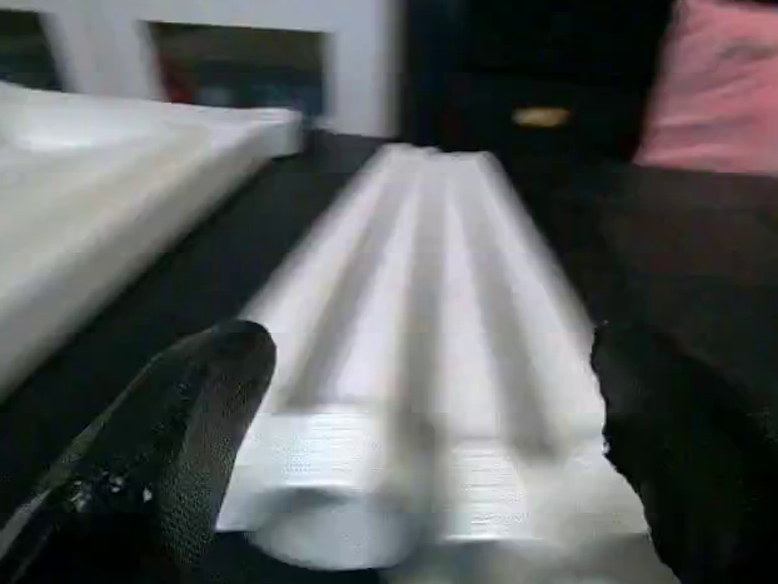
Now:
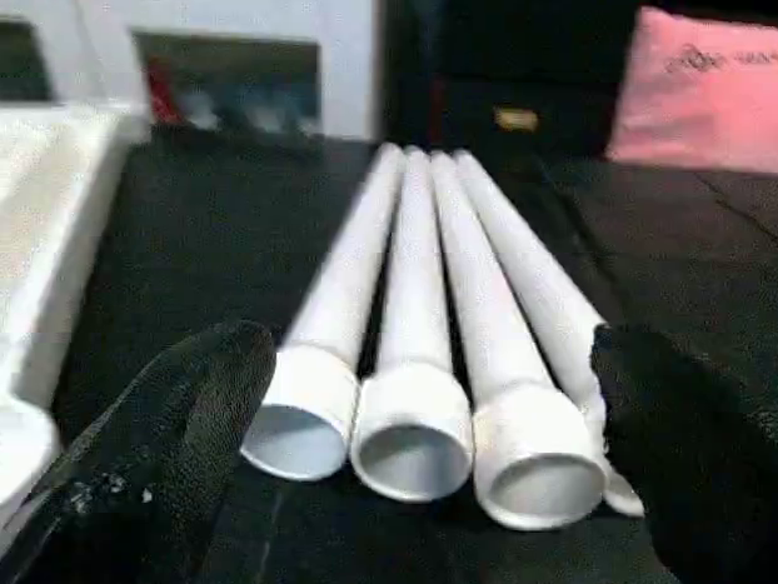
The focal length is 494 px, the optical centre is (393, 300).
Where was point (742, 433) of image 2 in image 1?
on the gripper
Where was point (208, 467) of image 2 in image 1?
on the gripper
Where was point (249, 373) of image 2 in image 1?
on the gripper
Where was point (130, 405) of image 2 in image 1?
on the gripper
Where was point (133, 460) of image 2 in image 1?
on the gripper
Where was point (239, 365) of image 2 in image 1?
on the gripper
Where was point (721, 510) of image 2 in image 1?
on the gripper
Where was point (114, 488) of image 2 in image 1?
on the gripper
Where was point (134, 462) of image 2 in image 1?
on the gripper
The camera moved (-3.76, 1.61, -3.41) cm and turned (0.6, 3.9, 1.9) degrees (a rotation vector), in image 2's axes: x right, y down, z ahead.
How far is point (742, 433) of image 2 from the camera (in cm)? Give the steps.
Same point in image 1: it moves with the camera, so can't triangulate
Depth ≈ 6.3 cm
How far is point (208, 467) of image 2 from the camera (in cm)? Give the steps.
Same point in image 1: it moves with the camera, so can't triangulate
Depth ≈ 7.4 cm
